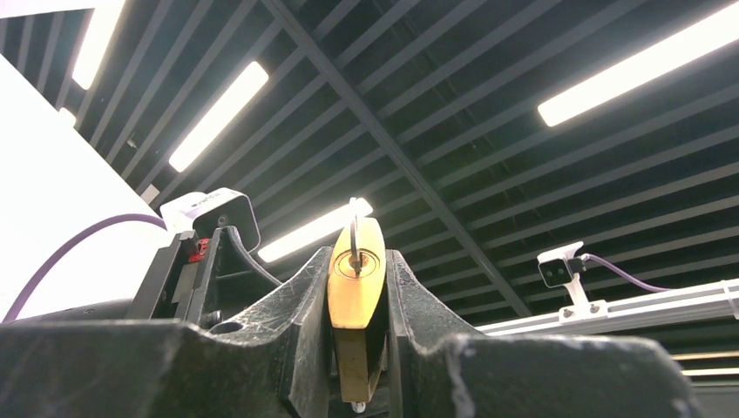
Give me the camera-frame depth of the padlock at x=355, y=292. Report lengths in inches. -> Looks like 4.5 inches.
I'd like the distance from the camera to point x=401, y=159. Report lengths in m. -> The camera is 2.141 metres from point x=401, y=159.
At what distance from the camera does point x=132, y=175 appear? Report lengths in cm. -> 317.7 centimetres, roughly.
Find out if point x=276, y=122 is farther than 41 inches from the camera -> yes
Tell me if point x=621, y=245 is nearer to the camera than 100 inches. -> yes
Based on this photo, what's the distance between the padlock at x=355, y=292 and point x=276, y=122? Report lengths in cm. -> Approximately 244.9 centimetres.
